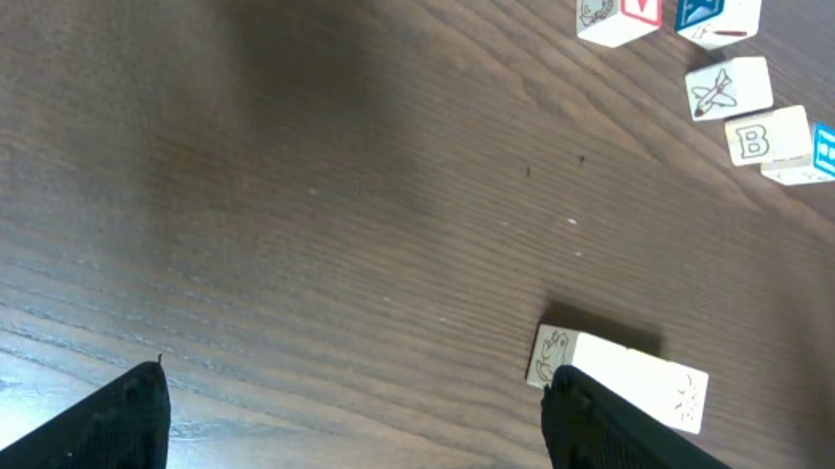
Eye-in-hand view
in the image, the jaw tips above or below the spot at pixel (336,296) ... below
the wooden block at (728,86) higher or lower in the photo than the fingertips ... higher
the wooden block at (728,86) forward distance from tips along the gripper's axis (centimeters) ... 22.8
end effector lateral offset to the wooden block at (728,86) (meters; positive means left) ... -0.214
